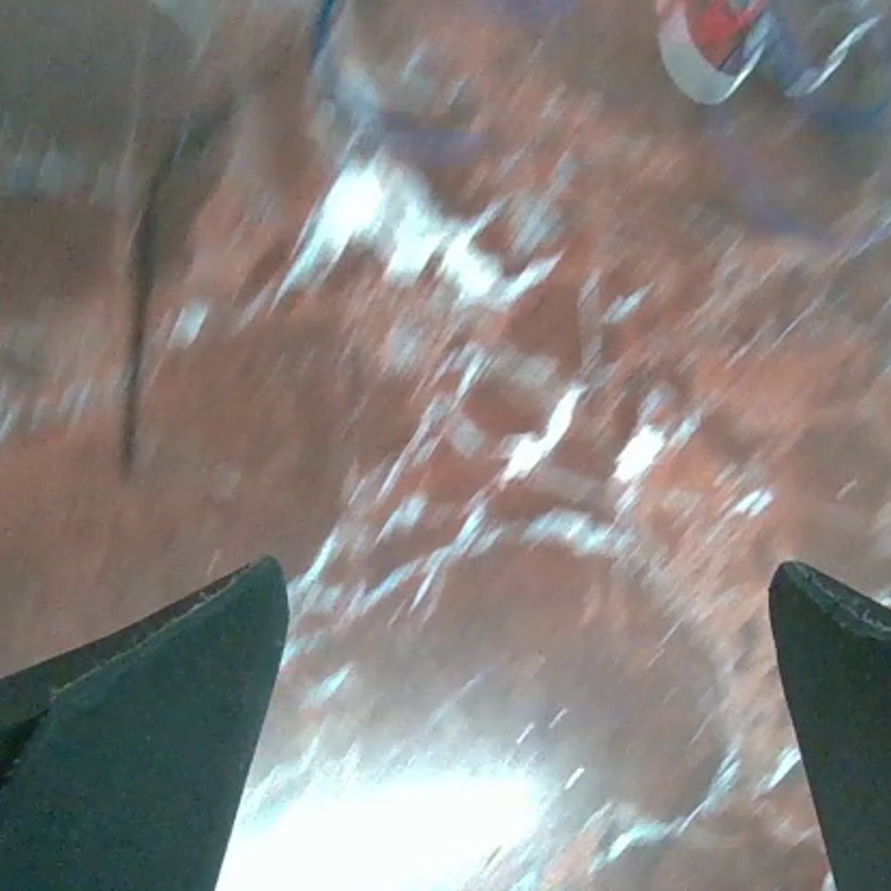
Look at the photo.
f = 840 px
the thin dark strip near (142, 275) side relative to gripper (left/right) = Left
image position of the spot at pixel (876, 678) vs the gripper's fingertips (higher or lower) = Lower
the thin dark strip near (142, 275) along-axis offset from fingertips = 10.5 cm
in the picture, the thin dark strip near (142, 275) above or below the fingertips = Above
